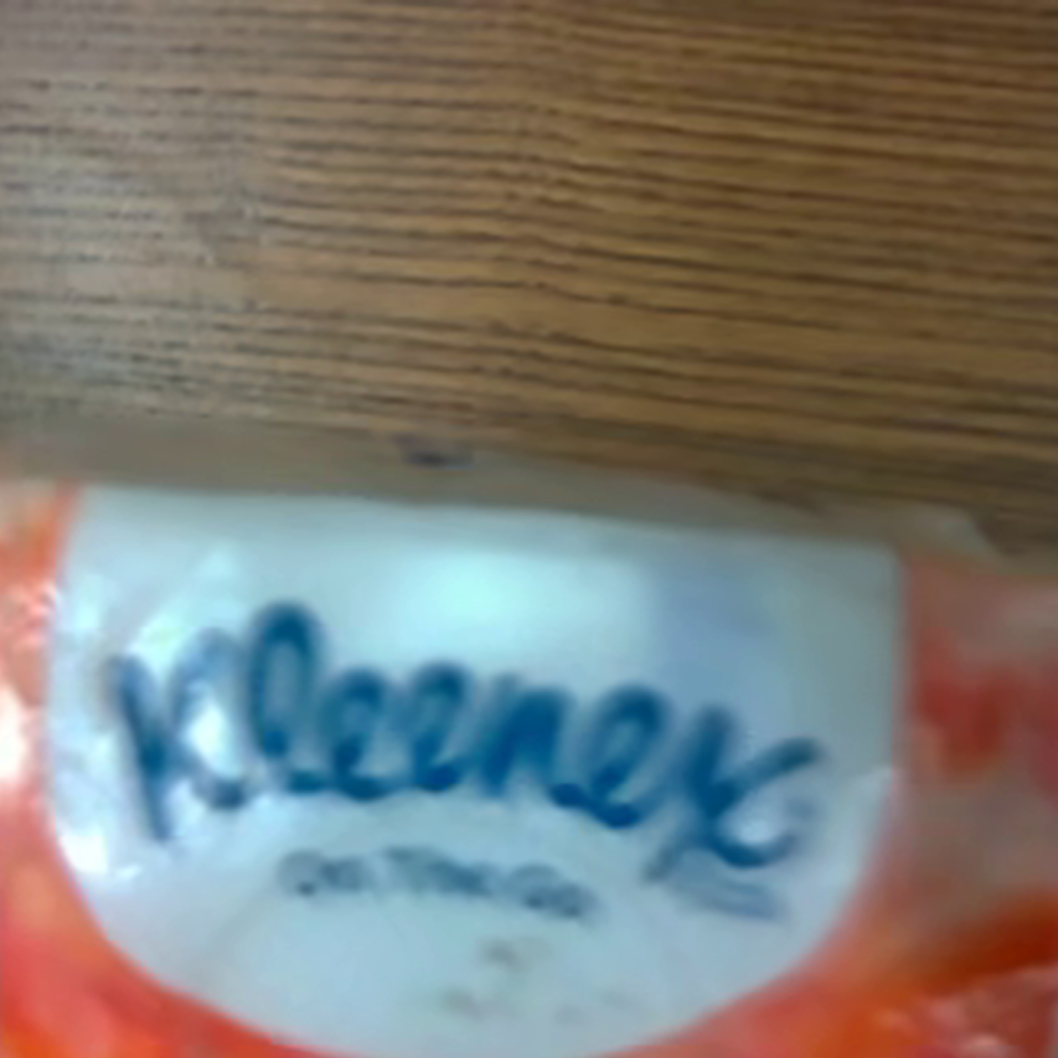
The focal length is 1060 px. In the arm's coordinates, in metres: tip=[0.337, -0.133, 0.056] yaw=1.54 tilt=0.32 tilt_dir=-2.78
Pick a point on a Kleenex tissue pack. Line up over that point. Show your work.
Kleenex tissue pack: pixel (507, 814)
Going straight down, the gripper lands at: (525, 743)
Gap right in the picture ≈ 0.006 m
Gap up in the picture ≈ 0.027 m (as if seen from straight overhead; perspective puts the point's pixel below the landing spot)
Picture right, in the arm's axes = (cos(yaw), sin(yaw)) = (cos(1.54), sin(1.54)) = (0.031, 1.000)
Picture up, in the arm's axes = (-sin(yaw), cos(yaw)) = (-1.000, 0.031)
Move = gap right · picture right + gap up · picture up = 0.006 · (0.031, 1.000) + 0.027 · (-1.000, 0.031) = (-0.027, 0.007) m
Target = tip + move = (0.337, -0.133) + (-0.027, 0.007) = (0.310, -0.126) m
Length of the move = √((-0.027)² + 0.007²) = 0.028 m
Lined up before moving (within 0.02 m)? 0.028 ≥ 0.02, so no
